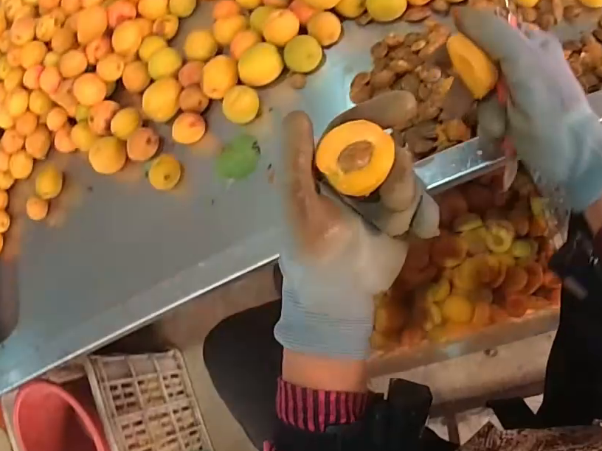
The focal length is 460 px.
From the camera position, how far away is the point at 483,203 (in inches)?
26.68

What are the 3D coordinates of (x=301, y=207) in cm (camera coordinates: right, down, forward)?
(0.0, -1.0, 25.8)

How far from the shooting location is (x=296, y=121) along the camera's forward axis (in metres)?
0.266

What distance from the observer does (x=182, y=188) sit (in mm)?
509

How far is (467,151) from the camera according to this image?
34.9 centimetres

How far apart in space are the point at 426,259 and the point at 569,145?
15.54 inches

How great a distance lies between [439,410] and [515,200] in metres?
0.433

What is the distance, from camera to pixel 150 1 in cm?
52.3

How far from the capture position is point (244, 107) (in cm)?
45.5

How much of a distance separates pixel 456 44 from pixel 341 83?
0.212 m

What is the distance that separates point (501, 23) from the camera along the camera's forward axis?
23.1 cm

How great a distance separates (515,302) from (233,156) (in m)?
0.424

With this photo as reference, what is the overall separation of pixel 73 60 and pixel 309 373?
0.512m

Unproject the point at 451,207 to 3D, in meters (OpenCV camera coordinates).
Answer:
(0.223, -0.028, 0.652)

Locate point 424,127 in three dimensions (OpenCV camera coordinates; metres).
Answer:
(0.111, -0.092, 0.403)

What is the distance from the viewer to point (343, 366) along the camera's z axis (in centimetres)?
27.7

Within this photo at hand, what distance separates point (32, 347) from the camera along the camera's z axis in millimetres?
757
